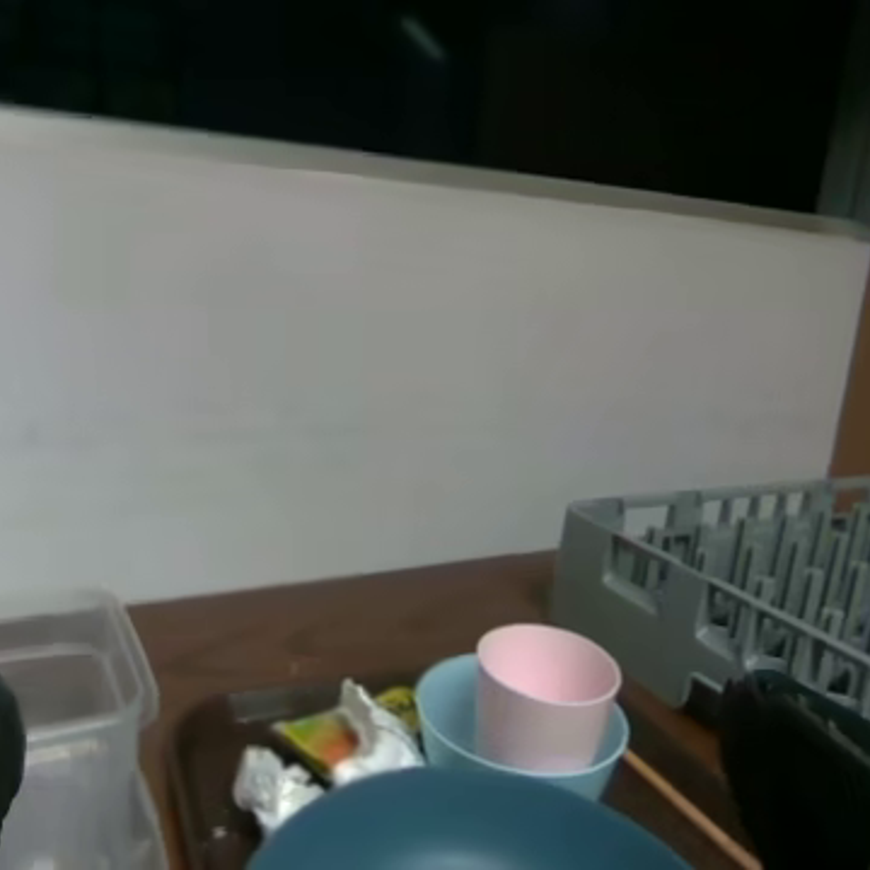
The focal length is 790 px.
How far is the light blue bowl at (445, 687) from me, looking through this camera, in cm?
47.9 centimeters
How much do the fingers need to go left or right to get in line with the light blue bowl at (445, 687), in cm?
right by 4.8 centimeters
how much to nudge the hand left or right for the pink cup at (532, 728)
Report lengths in cm.
right by 8.2 centimeters
Homework: given the wrist camera view, must the robot's hand move up or down to point directly at the pink cup at (532, 728)?
down
